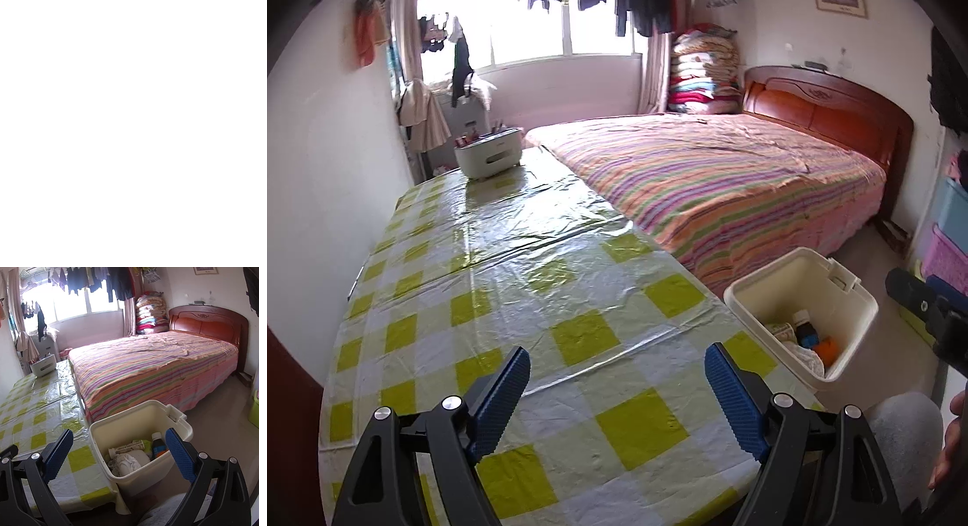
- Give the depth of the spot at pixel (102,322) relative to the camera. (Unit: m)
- 2.492 metres
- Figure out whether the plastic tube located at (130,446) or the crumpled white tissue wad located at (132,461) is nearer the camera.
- the crumpled white tissue wad
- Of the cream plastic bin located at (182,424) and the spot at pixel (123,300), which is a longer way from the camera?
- the spot at pixel (123,300)
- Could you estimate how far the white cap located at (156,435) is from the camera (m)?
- 0.364 metres
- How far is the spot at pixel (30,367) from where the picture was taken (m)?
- 1.598 metres
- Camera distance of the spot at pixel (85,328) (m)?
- 2.366 metres
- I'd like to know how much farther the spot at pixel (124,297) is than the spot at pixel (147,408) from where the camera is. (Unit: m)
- 1.676 metres
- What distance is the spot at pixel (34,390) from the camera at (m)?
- 0.548 metres
